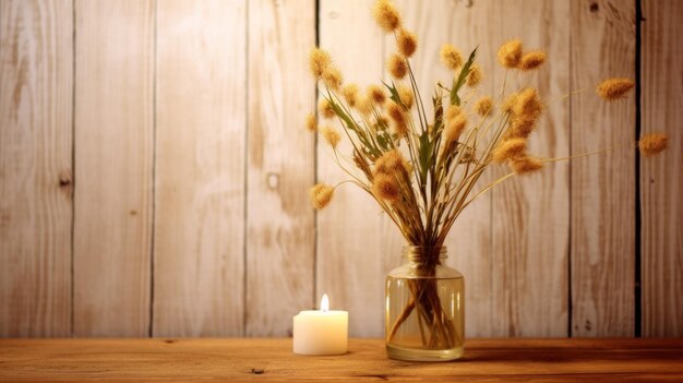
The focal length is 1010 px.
<question>Let me check the distance from the jar base located at (423,354) to the glass jar vase located at (424,308). (Unit: m)</question>
<answer>around 0.06 metres</answer>
<question>What is the longest dimension of the glass jar vase located at (424,308) in m?</question>
<answer>around 0.14 metres</answer>
<question>Can you estimate how wide the white pillar candle located at (321,331) actually is in m?</question>
<answer>around 0.07 metres</answer>
<question>What is the longest dimension of the jar base located at (423,354) in m?</question>
<answer>around 0.10 metres</answer>
<question>open gripper how much for the glass jar vase located at (424,308) in m?</question>
<answer>around 0.10 metres</answer>
<question>How long is the jar neck located at (424,254) in actual size in m?</question>
<answer>around 0.06 metres</answer>
